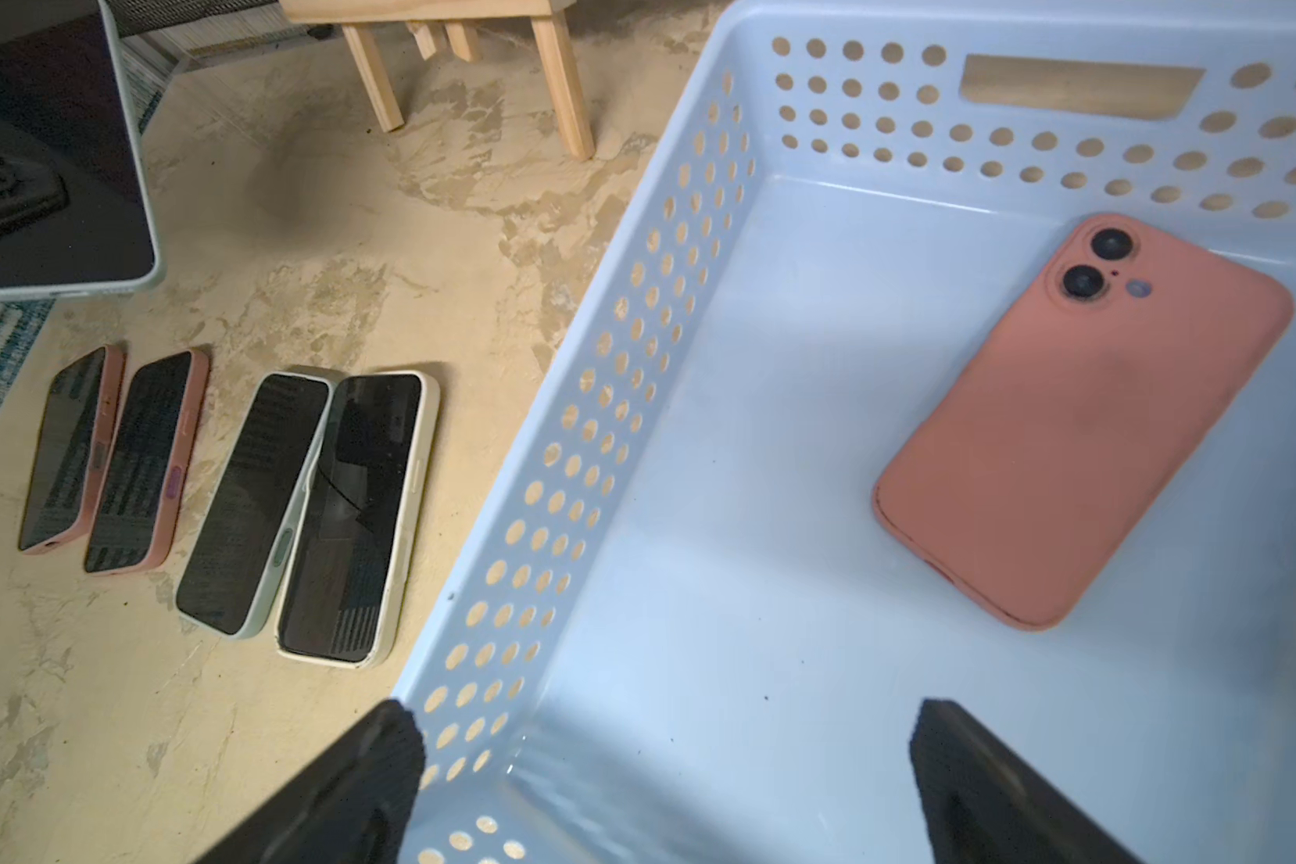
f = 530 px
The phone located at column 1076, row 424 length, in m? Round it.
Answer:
about 0.15 m
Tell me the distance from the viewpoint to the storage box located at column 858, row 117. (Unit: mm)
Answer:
about 231 mm
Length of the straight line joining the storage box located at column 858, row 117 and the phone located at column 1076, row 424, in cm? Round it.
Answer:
about 15 cm
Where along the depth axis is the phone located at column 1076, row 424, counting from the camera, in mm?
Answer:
about 198 mm
